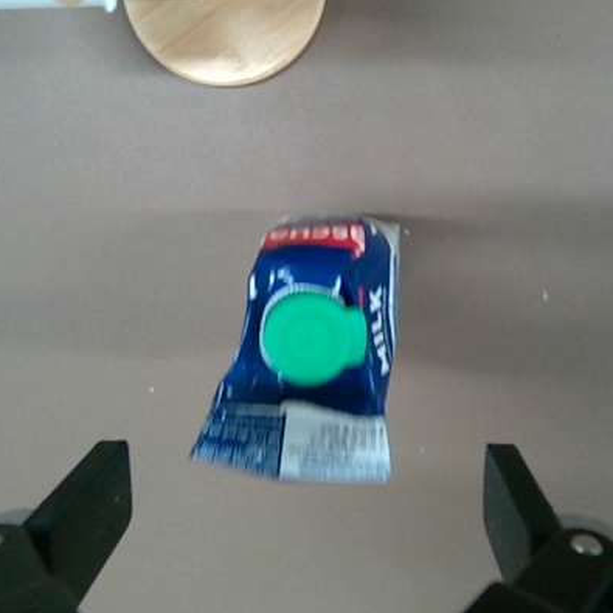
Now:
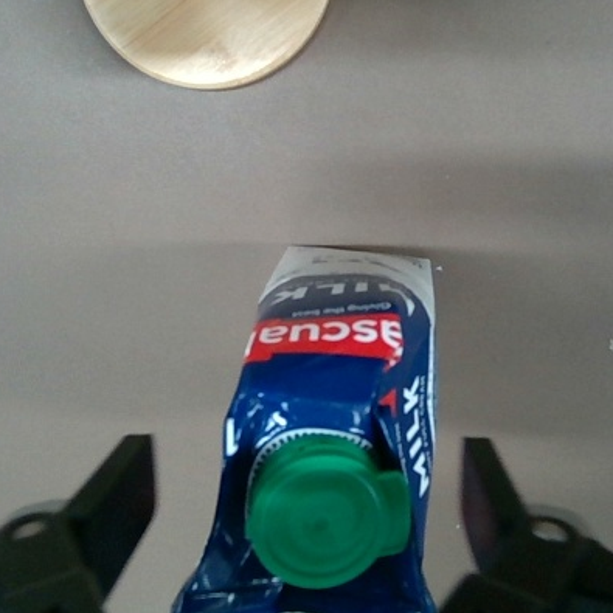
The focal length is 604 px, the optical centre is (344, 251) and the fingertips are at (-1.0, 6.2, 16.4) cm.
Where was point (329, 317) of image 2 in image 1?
[316, 227]
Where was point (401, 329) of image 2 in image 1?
[364, 234]
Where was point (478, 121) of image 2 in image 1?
[438, 115]
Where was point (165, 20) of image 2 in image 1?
[192, 32]
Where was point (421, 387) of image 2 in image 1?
[383, 296]
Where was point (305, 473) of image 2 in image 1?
[299, 309]
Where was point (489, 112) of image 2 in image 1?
[447, 107]
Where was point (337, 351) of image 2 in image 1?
[321, 244]
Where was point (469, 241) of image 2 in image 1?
[430, 209]
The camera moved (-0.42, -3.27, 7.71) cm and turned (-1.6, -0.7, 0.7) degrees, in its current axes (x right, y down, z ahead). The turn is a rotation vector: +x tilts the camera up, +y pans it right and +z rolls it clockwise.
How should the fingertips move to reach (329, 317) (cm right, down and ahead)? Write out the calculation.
Same point in image 1: (316, 227)
Lens distortion: small
Corrected for the turn = (316, 227) rotated by (1.6, 0.7, -0.7) degrees = (323, 210)
Parallax in y = 210 - 317 = -107 px
Pixels from centre = 210 - 251 = -41 px
Depth = (focal length * move down - pixels from centre * move ahead) / parallax = (604 * (-3.27) - (-41) * 7.71) / (-107) = (-1975.08 - (-316.11)) / (-107) = -1658.97 / (-107) = 15.5 cm
Right of the camera = (x - centre x) * depth / focal length = (329 - 344) * 15.5 / 604 = -0.4 cm
Down from the camera = (y - centre y) * depth / focal length = (317 - 251) * 15.5 / 604 = 1.7 cm
From the fingertips = (right, down, depth) - fingertips = (-0.4, 1.7, 15.5) - (-1.0, 6.2, 16.4) = (0.6, -4.5, -0.9) cm
Between the fingers? no
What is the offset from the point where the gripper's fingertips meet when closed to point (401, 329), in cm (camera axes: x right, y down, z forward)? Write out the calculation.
Same point in image 1: (364, 234)
Lens distortion: small
Corrected for the turn = (364, 234) rotated by (1.6, 0.7, -0.7) degrees = (371, 217)
Parallax in y = 217 - 329 = -112 px
Pixels from centre = 217 - 251 = -34 px
Depth = (focal length * move down - pixels from centre * move ahead) / parallax = (604 * (-3.27) - (-34) * 7.71) / (-112) = (-1975.08 - (-262.14)) / (-112) = -1712.94 / (-112) = 15.3 cm
Right of the camera = (x - centre x) * depth / focal length = (401 - 344) * 15.3 / 604 = 1.4 cm
Down from the camera = (y - centre y) * depth / focal length = (329 - 251) * 15.3 / 604 = 2.0 cm
From the fingertips = (right, down, depth) - fingertips = (1.4, 2.0, 15.3) - (-1.0, 6.2, 16.4) = (2.4, -4.2, -1.1) cm
Between the fingers? no
